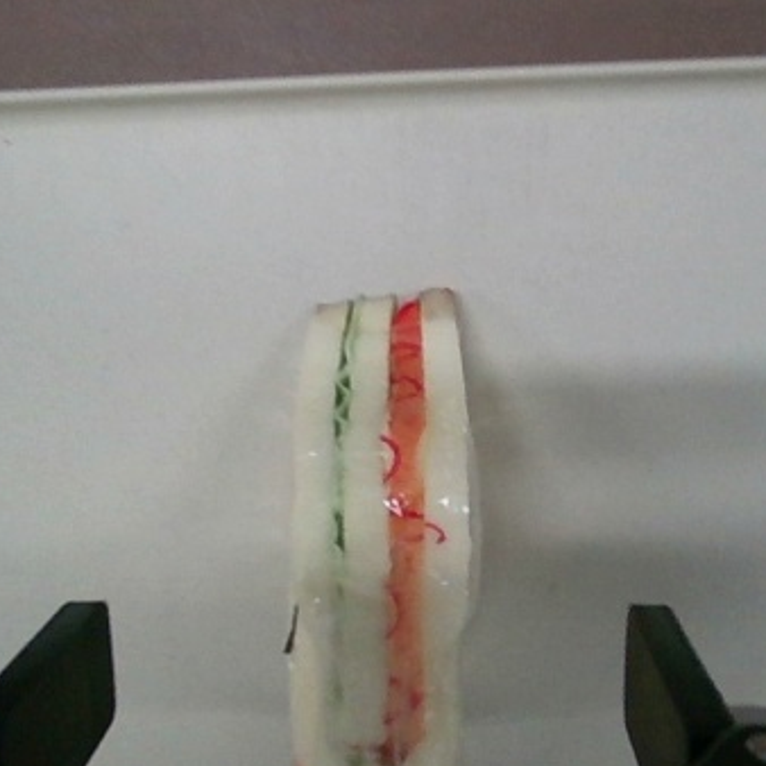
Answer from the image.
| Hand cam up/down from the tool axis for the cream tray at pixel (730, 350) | up |
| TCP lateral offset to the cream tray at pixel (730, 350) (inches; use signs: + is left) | -4.3 |
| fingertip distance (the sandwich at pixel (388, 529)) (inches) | 3.0 |
